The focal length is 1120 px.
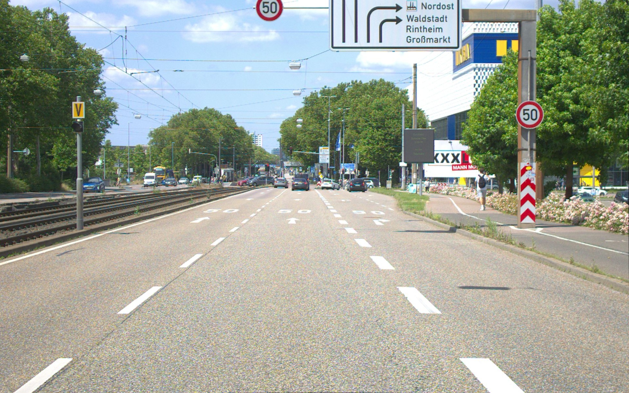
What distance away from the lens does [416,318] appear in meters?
12.4

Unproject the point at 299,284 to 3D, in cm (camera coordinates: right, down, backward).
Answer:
(-18, 130, -1607)

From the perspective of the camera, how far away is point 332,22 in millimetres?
29700

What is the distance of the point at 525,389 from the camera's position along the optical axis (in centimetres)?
844

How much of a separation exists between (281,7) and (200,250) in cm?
954

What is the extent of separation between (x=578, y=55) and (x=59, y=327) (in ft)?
97.1

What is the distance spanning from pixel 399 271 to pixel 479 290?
298cm

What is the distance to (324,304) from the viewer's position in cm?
1365

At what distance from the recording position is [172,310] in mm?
12685

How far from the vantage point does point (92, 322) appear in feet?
38.7

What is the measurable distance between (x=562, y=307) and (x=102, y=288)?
6.04m

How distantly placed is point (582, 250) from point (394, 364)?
44.7ft

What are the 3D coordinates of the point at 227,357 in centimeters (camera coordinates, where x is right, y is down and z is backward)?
(-73, 141, -967)

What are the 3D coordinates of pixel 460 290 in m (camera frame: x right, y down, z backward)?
(2.05, 1.35, -15.60)

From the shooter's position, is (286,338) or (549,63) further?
(549,63)

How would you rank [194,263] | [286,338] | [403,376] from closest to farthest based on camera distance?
[403,376], [286,338], [194,263]

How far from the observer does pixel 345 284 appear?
16.2m

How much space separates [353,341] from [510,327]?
205 centimetres

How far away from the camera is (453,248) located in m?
24.7

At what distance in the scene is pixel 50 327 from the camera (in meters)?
11.3

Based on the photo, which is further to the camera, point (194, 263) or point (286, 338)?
point (194, 263)

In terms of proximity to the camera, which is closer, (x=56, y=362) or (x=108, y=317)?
(x=56, y=362)

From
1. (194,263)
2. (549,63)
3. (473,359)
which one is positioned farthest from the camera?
(549,63)
